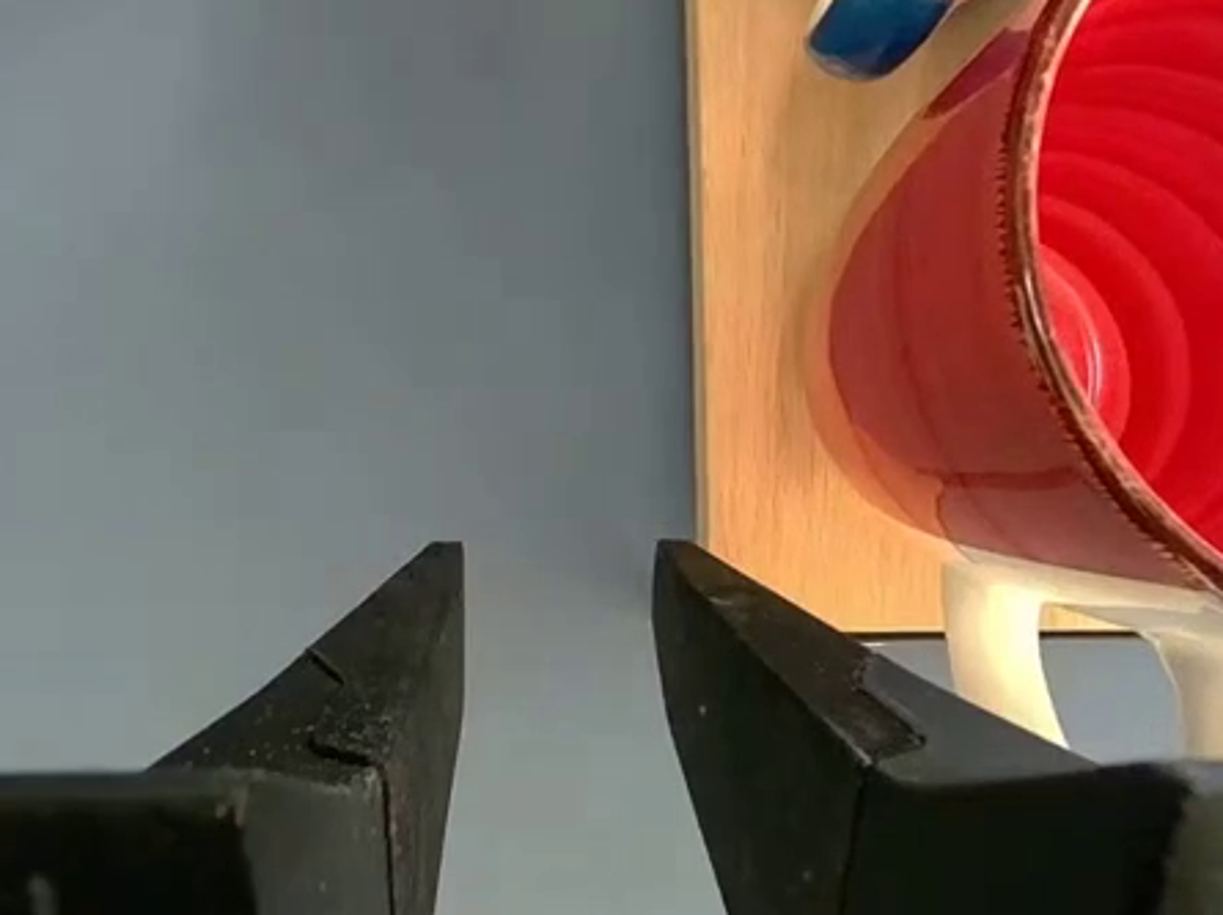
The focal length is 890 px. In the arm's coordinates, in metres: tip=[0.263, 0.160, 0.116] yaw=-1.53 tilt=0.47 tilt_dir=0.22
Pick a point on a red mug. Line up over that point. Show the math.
Red mug: pixel (1161, 306)
Going straight down, the gripper lands at: (581, 564)
Gap right in the image ≈ 0.097 m
Gap up in the image ≈ 0.045 m
Image right, in the arm's axes = (cos(yaw), sin(yaw)) = (cos(-1.53), sin(-1.53)) = (0.041, -0.999)
Image up, in the arm's axes = (-sin(yaw), cos(yaw)) = (0.999, 0.041)
Move = gap right × image right + gap up × image up = 0.097 × (0.041, -0.999) + 0.045 × (0.999, 0.041) = (0.049, -0.095) m
Goal = tip + move = (0.263, 0.160) + (0.049, -0.095) = (0.312, 0.065) m
Distance to move = √(0.049² + (-0.095)²) = 0.107 m
Already lined up (within 0.02 m)? 0.107 ≥ 0.02, so no
